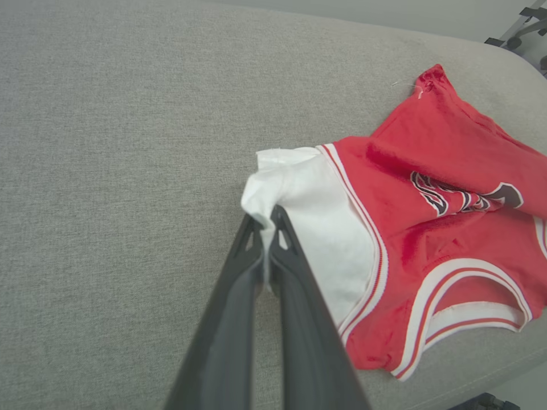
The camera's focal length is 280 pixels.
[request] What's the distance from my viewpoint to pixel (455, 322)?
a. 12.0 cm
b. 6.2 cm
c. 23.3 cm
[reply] c
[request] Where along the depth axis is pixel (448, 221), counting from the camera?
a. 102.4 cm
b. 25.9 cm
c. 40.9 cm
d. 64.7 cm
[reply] b
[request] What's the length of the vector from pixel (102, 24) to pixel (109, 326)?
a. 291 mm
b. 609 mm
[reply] a
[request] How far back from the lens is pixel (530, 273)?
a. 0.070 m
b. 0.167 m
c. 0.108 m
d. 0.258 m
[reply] d
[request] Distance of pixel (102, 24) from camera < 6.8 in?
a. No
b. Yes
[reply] a
